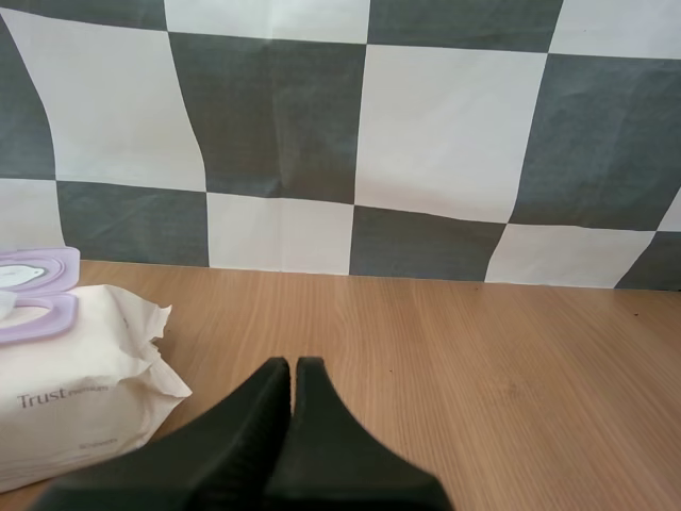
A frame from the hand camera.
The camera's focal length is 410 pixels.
[request] Give me the range from the camera to the spot at pixel x=411, y=452. Give it in cm.
[reply] 26.6 centimeters
[request] how far away is the spot at pixel x=444, y=254 from the camera in this shot
Give it in cm.
[reply] 45.5 centimeters
[request] Is the spot at pixel x=205, y=400 set back farther from the camera than the spot at pixel x=299, y=315?
[reply] no
